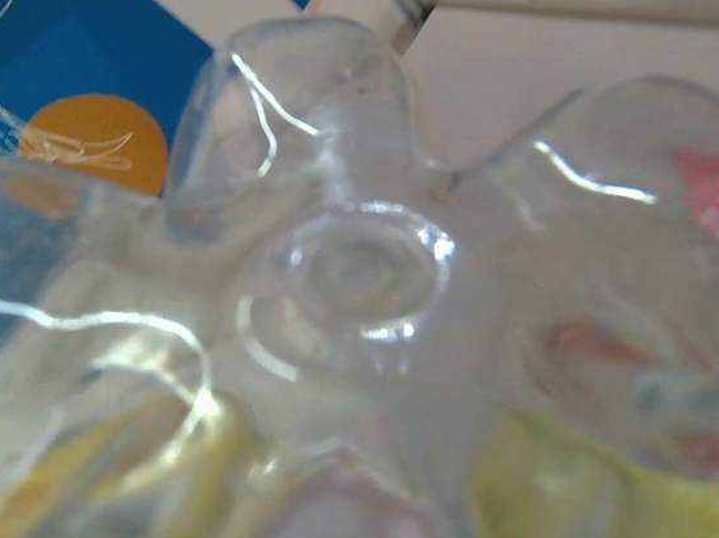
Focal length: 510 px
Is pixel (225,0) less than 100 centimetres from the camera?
Yes

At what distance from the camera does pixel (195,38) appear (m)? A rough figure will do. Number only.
0.57

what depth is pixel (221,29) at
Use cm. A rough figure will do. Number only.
59

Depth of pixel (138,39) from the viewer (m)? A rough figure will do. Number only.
0.54

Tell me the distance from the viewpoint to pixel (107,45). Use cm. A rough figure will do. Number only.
52

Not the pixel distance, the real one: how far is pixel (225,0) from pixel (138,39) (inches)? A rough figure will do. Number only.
4

